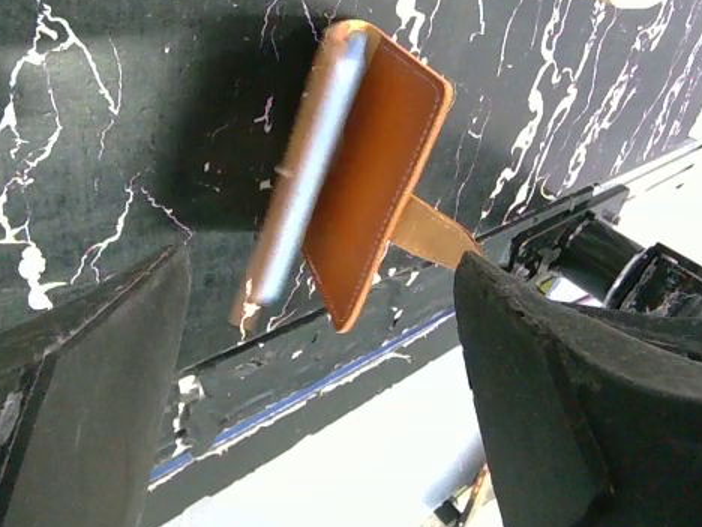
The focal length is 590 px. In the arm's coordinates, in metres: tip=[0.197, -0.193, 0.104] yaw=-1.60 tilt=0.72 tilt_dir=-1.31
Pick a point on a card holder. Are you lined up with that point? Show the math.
Card holder: at (368, 210)
Going straight down, the gripper lands at: (155, 107)
Offset right in the image ≈ 0.050 m
Offset up in the image ≈ -0.039 m
Image right, in the arm's axes = (cos(yaw), sin(yaw)) = (cos(-1.60), sin(-1.60)) = (-0.029, -1.000)
Image up, in the arm's axes = (-sin(yaw), cos(yaw)) = (1.000, -0.029)
Move = offset right × image right + offset up × image up = 0.050 × (-0.029, -1.000) + (-0.039) × (1.000, -0.029) = (-0.040, -0.049) m
New position = tip + move = (0.197, -0.193) + (-0.040, -0.049) = (0.157, -0.242) m
Distance to move = √((-0.040)² + (-0.049)²) = 0.063 m
Lined up (within 0.02 m)? 0.063 ≥ 0.02, so no
